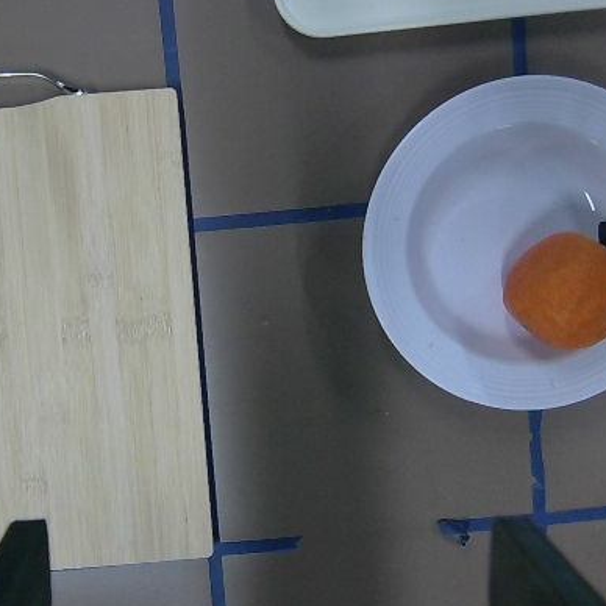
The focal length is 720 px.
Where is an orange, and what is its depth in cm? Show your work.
Location: (569, 289)
Endpoints: (543, 341), (593, 241)
Size in pixels = √((593 - 543)² + (341 - 241)²) = 112 px
True size ≈ 7.2 cm
Depth = focal length × true size / size in pixels = 720 × 7.2 / 112 = 46.3 cm
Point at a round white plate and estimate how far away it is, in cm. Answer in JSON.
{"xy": [524, 158], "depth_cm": 49.6}
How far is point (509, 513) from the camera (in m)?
0.53
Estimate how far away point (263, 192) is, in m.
0.51
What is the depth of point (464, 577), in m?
0.54
